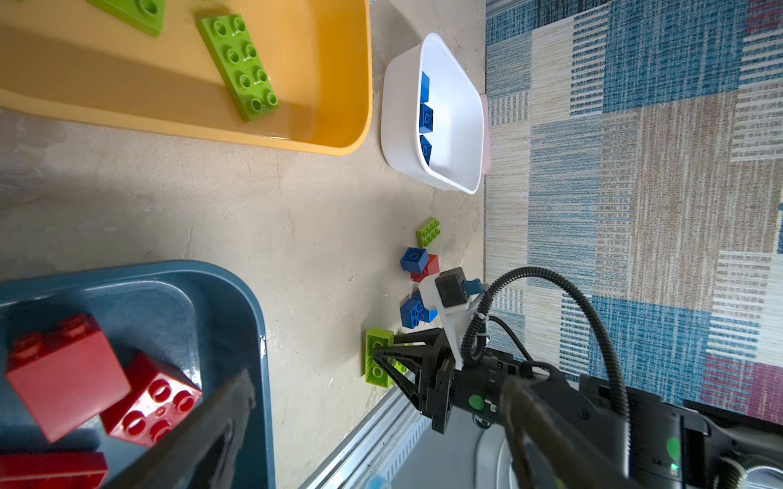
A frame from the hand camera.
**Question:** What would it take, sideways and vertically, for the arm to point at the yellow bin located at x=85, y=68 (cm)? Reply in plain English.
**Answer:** 15.9 centimeters left and 9.8 centimeters up in the end effector's frame.

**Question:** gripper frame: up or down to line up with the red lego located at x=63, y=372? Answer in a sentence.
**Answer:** In the gripper's own frame, the vertical direction toward the red lego located at x=63, y=372 is down.

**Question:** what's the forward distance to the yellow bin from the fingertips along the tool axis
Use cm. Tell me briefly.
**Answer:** 10.7 centimeters in the pointing direction.

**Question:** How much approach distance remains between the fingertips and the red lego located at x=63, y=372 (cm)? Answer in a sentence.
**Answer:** It's 2.4 centimeters.

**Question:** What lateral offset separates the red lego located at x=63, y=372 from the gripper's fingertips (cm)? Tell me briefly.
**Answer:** Roughly 14.7 centimeters left for the red lego located at x=63, y=372.

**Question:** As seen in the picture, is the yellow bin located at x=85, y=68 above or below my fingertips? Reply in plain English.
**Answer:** The yellow bin located at x=85, y=68 appears above the fingertips in the picture.

